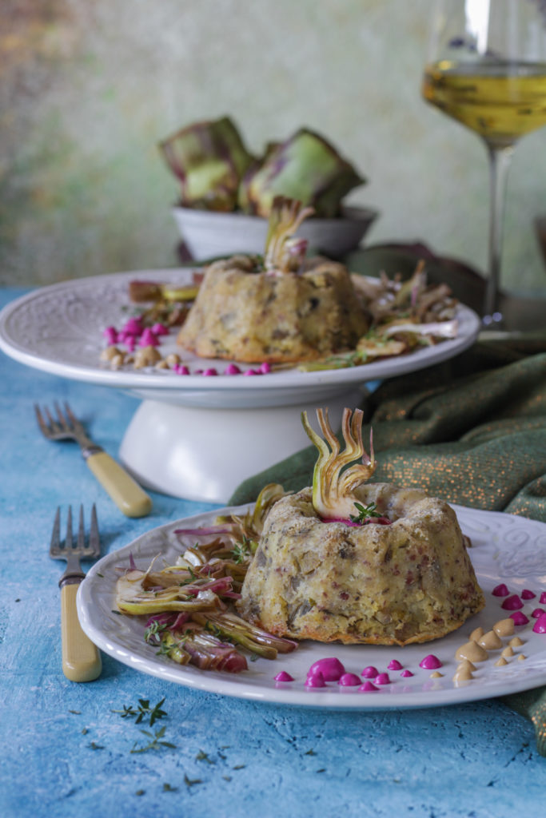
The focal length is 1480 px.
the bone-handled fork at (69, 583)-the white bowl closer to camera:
bone-handled fork
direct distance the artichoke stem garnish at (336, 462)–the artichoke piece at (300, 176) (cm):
50.5
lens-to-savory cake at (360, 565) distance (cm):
59.9
